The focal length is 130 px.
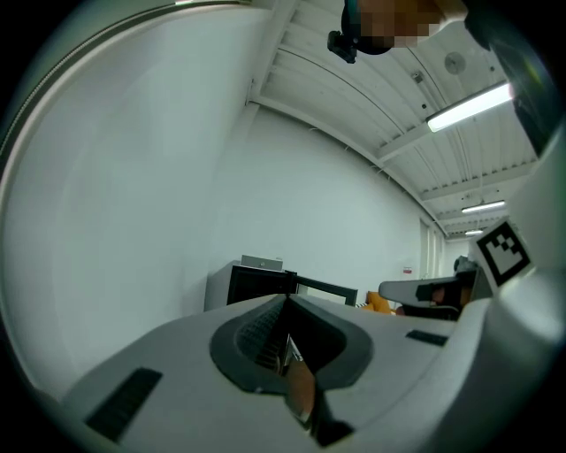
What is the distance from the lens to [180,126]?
1.245 feet

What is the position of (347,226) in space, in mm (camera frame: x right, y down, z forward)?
(732, 8, 1458)

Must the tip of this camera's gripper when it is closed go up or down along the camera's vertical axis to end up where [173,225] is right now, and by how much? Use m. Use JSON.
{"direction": "up", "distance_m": 0.059}

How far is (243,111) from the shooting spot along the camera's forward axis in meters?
1.16

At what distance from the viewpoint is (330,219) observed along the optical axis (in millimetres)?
1384

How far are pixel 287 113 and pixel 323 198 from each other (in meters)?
1.12

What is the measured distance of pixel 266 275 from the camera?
0.76 meters

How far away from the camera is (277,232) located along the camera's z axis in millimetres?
1163

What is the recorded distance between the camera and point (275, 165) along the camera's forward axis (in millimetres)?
1239

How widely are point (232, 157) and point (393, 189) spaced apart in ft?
8.59

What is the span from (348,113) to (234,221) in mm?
1827

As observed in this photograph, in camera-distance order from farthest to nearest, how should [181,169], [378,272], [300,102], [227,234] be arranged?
[378,272], [300,102], [227,234], [181,169]

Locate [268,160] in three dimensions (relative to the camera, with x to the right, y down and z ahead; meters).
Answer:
(-0.150, -0.640, 1.216)

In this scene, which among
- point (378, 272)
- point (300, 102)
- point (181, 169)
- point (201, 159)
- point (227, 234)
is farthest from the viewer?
point (378, 272)

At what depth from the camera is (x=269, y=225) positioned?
1.15 metres

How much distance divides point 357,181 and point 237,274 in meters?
1.80

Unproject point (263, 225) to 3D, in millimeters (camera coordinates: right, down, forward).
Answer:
(-169, -9, 1126)

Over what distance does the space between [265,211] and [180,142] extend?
2.640 feet

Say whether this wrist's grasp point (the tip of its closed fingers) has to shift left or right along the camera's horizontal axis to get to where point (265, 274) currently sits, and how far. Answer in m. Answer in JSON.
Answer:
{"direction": "left", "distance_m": 0.115}

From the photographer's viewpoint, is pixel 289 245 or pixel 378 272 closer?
pixel 289 245

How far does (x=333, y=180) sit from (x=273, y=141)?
814mm

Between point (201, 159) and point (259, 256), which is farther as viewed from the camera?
point (259, 256)

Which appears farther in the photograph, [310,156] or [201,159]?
[310,156]

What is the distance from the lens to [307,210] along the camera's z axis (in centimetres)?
129.8

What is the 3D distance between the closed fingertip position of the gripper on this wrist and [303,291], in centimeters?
69.0

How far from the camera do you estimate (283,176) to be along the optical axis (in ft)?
4.11

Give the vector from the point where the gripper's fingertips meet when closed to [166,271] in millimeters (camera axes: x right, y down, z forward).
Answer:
(-600, 175, 418)
